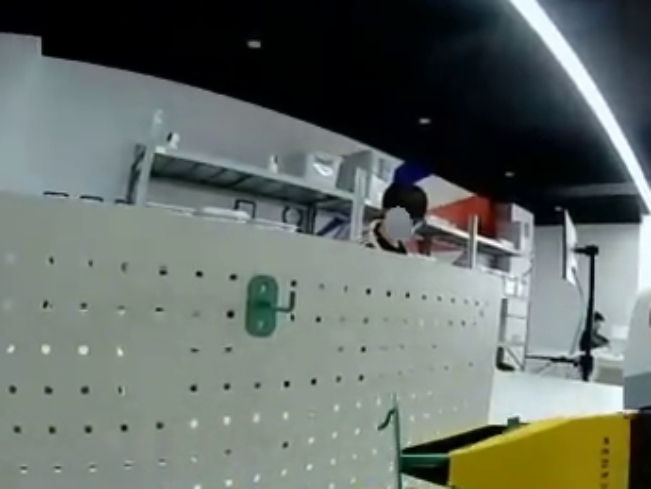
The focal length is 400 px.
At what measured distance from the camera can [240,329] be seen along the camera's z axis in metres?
0.278

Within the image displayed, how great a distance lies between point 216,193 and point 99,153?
0.926 meters

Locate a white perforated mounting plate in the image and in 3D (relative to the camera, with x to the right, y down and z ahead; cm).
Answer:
(61, 412), at (-17.2, 9.4, 19.5)

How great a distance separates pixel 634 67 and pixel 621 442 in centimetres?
342.2

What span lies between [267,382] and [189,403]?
2.48 inches

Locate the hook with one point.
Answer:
(399,459)

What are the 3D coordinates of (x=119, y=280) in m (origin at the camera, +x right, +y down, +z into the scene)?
(-0.131, 0.018, 0.229)

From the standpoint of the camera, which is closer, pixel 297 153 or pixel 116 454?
pixel 116 454

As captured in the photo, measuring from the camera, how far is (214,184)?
2.752m

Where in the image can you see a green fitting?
(263, 304)

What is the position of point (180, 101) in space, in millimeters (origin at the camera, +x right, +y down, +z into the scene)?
(-1093, -1080, 2703)

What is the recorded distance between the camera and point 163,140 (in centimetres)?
212.1

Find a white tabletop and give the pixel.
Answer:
[580,393]

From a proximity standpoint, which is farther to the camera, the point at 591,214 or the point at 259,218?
the point at 591,214

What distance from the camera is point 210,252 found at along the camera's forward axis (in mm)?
268

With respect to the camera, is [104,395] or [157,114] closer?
[104,395]

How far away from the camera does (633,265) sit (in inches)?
167.97

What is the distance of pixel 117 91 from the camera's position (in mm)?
2412

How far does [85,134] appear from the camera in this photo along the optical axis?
7.469ft

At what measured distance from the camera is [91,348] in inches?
8.41

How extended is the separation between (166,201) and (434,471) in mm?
2769
